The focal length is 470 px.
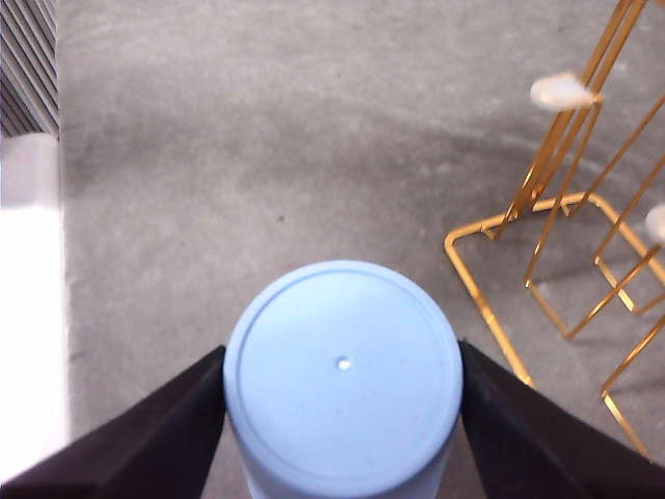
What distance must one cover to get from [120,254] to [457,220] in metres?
0.245

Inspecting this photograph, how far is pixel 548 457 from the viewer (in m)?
0.075

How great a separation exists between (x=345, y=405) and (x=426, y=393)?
0.73 inches

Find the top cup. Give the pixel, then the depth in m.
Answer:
[343,364], 0.112 m

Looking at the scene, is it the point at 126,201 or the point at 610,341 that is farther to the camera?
the point at 126,201

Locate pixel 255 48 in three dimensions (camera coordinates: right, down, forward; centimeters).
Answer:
(-8.6, -20.1, 47.5)

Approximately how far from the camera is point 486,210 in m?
0.353

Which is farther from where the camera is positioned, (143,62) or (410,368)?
(143,62)

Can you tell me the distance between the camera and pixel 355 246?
335mm

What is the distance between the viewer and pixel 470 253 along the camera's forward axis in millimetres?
332

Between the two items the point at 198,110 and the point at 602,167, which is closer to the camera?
the point at 602,167

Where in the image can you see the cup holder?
(551,208)

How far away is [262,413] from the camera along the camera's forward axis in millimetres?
105

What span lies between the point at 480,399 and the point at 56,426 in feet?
0.860

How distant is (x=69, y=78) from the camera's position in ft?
1.471

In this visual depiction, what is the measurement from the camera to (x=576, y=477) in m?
0.068

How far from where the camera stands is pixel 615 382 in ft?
0.909

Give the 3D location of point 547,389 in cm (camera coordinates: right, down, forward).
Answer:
(12.0, 8.3, 27.5)
